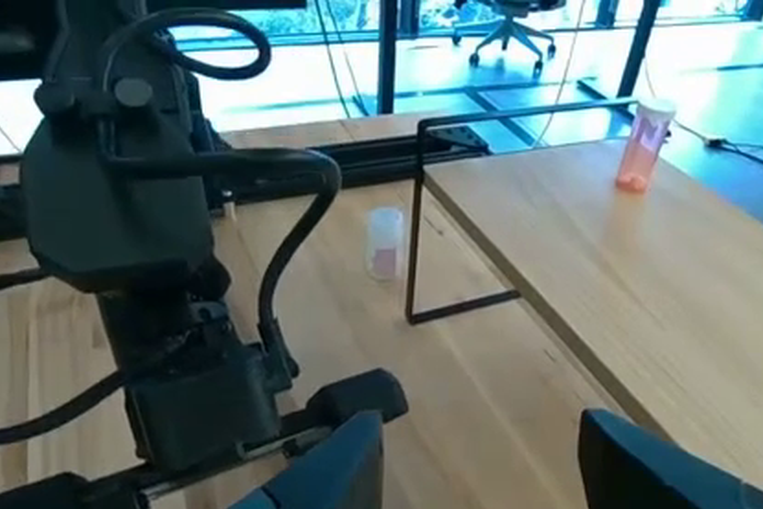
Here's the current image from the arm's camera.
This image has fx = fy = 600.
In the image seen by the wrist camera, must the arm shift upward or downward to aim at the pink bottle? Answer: up
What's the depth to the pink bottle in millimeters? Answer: 388mm
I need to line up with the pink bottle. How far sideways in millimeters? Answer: right 130mm
